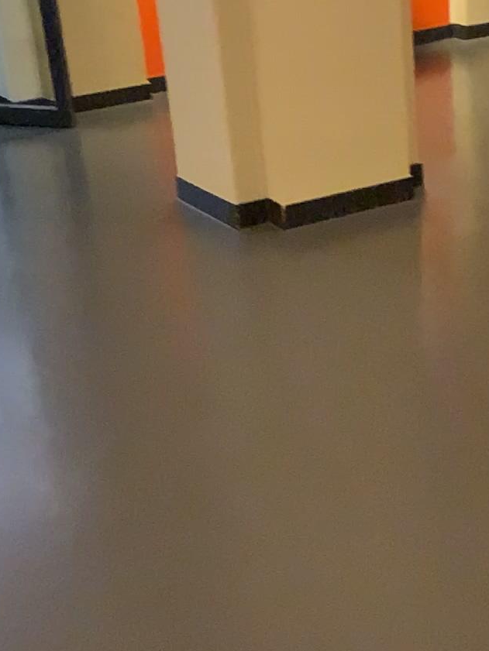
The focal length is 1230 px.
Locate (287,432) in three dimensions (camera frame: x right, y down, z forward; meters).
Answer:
(0.11, 0.26, 3.02)

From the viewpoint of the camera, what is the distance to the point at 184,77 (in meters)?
4.59

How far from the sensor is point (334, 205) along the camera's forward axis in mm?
4634

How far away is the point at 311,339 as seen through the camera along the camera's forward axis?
352 cm

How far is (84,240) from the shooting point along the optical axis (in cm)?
456

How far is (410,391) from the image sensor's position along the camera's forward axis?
3.14 m

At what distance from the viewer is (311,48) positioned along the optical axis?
434cm

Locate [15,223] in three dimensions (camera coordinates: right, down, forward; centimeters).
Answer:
(-88, -40, 483)

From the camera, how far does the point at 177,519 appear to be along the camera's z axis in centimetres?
270

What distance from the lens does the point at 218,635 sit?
230cm

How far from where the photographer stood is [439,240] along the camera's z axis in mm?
4195
